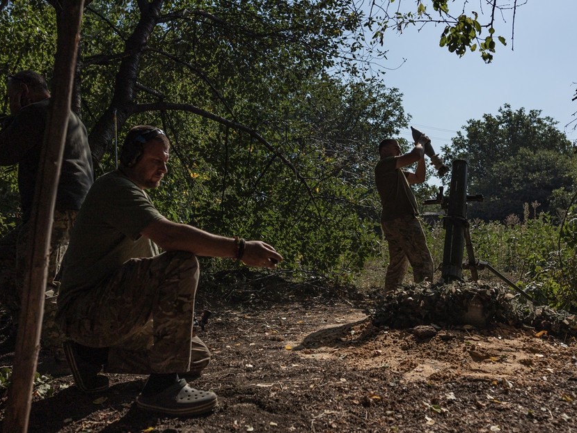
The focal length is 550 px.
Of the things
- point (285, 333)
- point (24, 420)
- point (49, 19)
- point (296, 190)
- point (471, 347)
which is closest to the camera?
point (24, 420)

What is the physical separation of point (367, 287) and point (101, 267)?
5.99 m

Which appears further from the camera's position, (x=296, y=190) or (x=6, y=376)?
(x=296, y=190)

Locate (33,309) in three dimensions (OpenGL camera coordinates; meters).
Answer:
(-0.89, -0.32, -1.96)

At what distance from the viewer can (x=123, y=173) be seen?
116 inches

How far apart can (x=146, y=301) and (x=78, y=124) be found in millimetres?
1714

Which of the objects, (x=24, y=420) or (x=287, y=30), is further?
(x=287, y=30)

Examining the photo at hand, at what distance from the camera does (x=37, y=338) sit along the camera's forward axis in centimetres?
202

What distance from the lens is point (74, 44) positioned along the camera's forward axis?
1.99m

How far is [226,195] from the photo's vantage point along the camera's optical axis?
6.84 metres

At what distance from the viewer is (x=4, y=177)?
230 inches

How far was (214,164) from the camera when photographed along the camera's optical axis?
6.83m

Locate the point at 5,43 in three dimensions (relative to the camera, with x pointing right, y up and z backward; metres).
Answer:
(-3.65, 2.23, -7.30)

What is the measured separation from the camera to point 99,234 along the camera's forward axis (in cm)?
285

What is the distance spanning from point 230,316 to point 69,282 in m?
3.33

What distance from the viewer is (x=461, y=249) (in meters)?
4.80

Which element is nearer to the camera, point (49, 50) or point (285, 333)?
point (285, 333)

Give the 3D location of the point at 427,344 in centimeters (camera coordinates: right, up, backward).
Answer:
(100, -92, -390)

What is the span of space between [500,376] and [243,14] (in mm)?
5640

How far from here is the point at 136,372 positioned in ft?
9.72

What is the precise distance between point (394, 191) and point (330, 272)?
240 cm

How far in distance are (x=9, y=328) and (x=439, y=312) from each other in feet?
13.4

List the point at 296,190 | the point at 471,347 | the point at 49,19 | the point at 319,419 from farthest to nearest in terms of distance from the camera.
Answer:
the point at 49,19 > the point at 296,190 > the point at 471,347 > the point at 319,419
